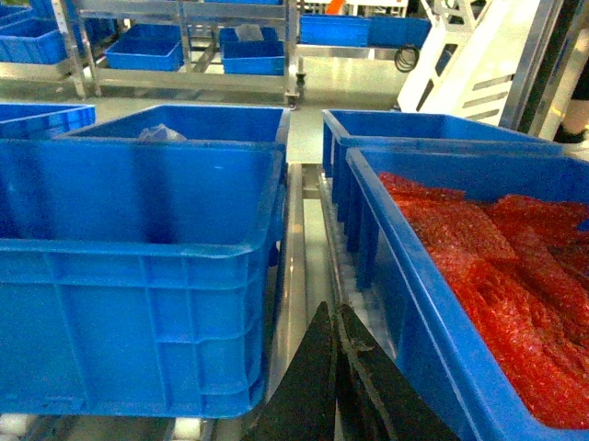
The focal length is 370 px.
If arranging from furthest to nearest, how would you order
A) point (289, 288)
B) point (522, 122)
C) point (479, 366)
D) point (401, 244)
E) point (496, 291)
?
point (522, 122)
point (289, 288)
point (496, 291)
point (401, 244)
point (479, 366)

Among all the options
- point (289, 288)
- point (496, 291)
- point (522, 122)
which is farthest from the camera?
point (522, 122)

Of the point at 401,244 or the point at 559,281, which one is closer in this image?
the point at 401,244

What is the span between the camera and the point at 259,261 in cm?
27.5

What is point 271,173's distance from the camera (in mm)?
445

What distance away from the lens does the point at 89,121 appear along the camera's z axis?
3.146 feet

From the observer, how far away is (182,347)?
0.918 ft

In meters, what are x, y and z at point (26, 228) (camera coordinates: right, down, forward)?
(-0.429, 0.001, 0.572)

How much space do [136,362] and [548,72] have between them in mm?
890

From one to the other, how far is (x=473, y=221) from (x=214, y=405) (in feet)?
1.21

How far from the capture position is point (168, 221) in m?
0.58

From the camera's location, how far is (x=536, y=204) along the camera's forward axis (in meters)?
0.49

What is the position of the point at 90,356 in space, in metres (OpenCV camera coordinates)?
(-0.162, 0.100, 0.283)

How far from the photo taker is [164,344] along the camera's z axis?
27.8 centimetres

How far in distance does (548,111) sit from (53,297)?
917 mm

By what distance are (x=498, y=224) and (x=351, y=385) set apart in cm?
47.5

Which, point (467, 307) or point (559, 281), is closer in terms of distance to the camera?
point (467, 307)

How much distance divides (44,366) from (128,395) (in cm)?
6.7

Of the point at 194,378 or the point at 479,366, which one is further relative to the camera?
the point at 194,378

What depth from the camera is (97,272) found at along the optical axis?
0.819ft

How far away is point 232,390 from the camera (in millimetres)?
298

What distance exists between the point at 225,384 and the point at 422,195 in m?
0.38

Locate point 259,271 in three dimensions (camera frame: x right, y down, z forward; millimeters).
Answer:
(-32, 33, 282)
